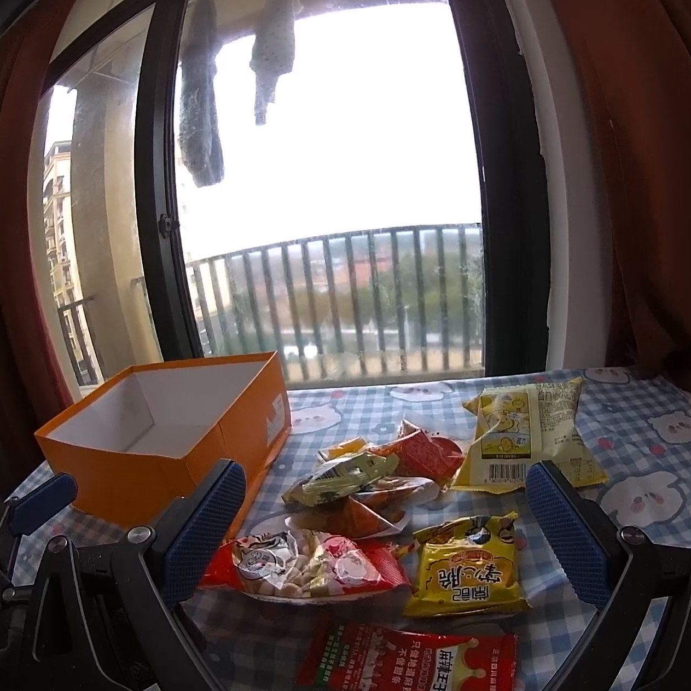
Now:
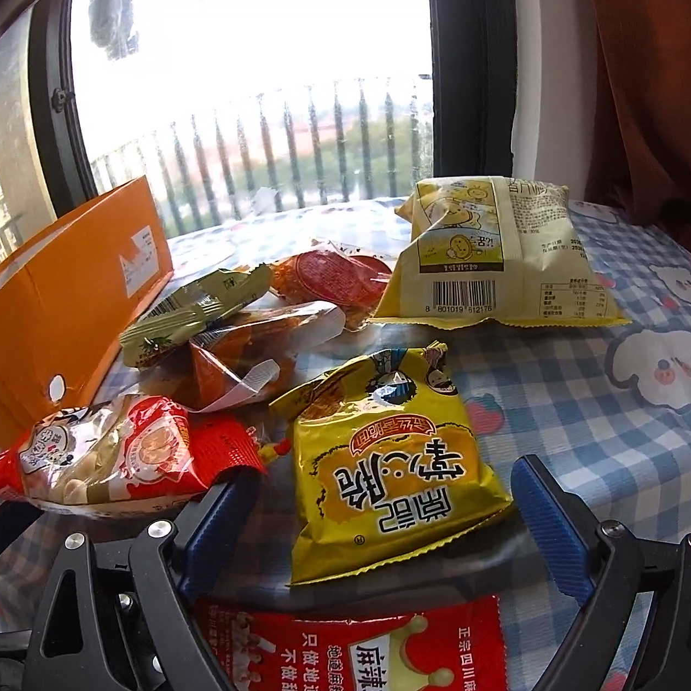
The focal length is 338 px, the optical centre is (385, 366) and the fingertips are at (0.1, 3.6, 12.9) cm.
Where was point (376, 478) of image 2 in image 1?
[457, 577]
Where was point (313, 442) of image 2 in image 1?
[431, 555]
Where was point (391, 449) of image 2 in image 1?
[468, 565]
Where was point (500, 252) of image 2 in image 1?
[529, 447]
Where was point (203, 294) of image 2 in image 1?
[355, 468]
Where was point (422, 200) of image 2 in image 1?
[483, 409]
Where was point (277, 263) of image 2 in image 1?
[388, 444]
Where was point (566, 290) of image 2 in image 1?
[568, 466]
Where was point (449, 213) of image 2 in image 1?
[500, 422]
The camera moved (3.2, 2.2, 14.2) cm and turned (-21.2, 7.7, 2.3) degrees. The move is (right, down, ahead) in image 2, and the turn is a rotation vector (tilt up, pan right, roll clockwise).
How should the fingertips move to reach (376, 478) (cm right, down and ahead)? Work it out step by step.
In image 1: (457, 577)
Lens distortion: too large to triangulate
Depth ≈ 11.4 cm
Right of the camera = (x - centre x) * depth / focal length = (376 - 385) * 11.4 / 338 = -0.3 cm
Down from the camera = (y - centre y) * depth / focal length = (478 - 366) * 11.4 / 338 = 3.8 cm
Offset = (right, down, depth) - fingertips = (-0.3, 3.8, 11.4) - (0.1, 3.6, 12.9) = (-0.4, 0.2, -1.5) cm
Between the fingers? yes
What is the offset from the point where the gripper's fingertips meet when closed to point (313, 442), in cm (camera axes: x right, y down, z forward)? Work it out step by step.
In image 1: (431, 555)
Lens distortion: too large to triangulate
Depth ≈ 12.6 cm
Right of the camera = (x - centre x) * depth / focal length = (313 - 385) * 12.6 / 338 = -2.7 cm
Down from the camera = (y - centre y) * depth / focal length = (442 - 366) * 12.6 / 338 = 2.8 cm
Offset = (right, down, depth) - fingertips = (-2.7, 2.8, 12.6) - (0.1, 3.6, 12.9) = (-2.8, -0.8, -0.3) cm
Between the fingers? maybe
